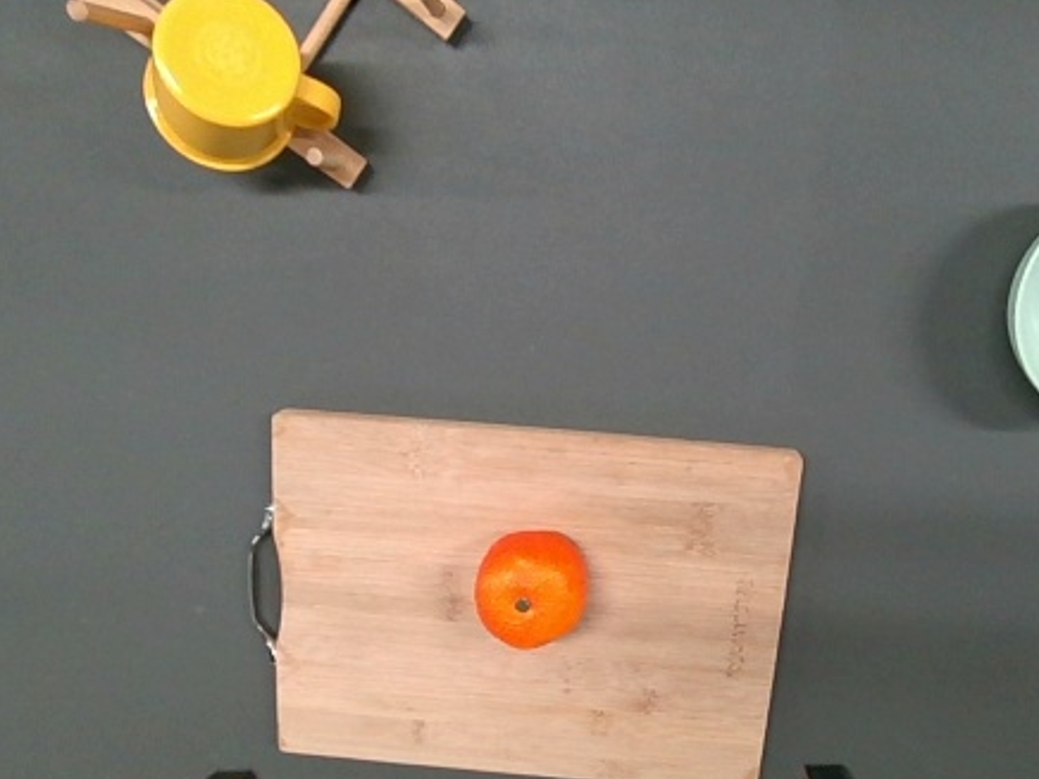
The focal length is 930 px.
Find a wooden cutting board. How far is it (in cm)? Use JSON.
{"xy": [392, 506], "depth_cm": 59.3}
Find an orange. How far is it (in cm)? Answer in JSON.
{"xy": [530, 582], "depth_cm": 54.3}
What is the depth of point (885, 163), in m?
0.539
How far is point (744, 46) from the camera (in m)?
0.527
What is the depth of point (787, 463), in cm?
57.5
